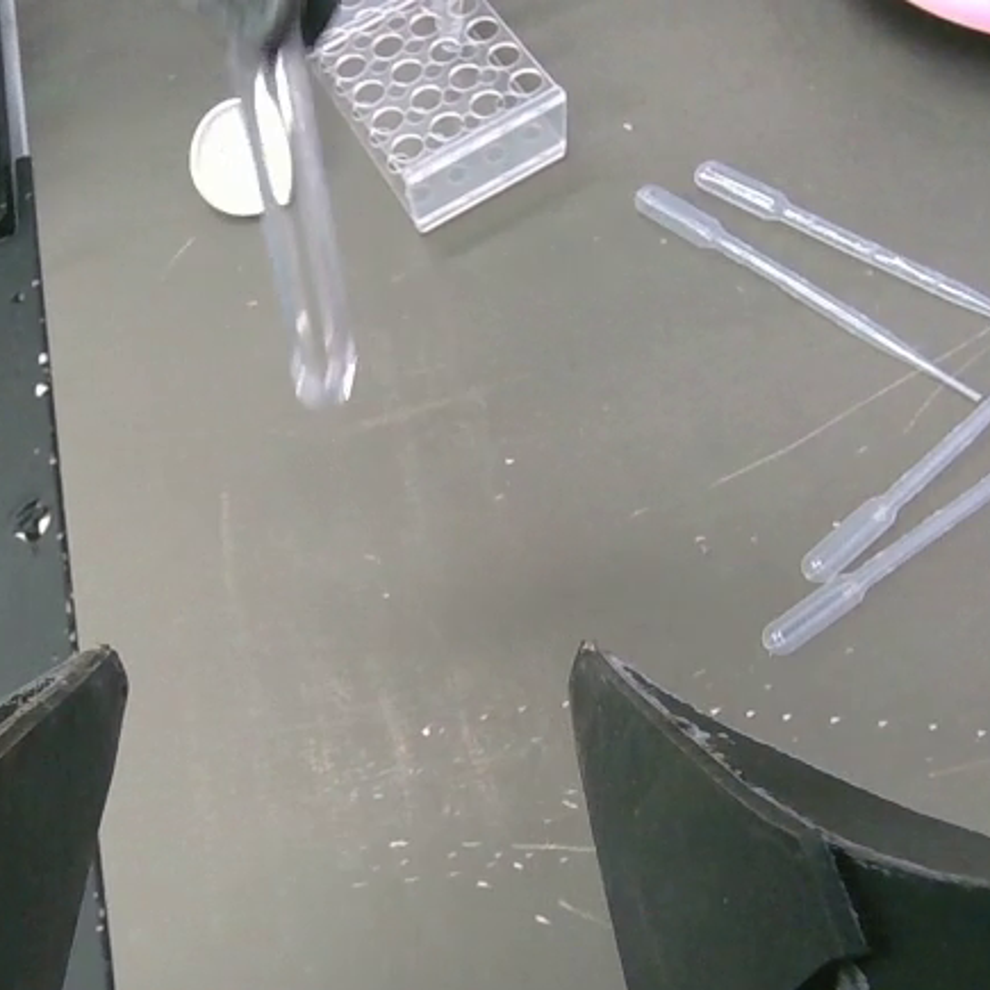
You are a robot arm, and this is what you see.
- forward gap from the fingertips along the approach axis to the rack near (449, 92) (cm): 31.6
- the rack L/R of the gripper: right
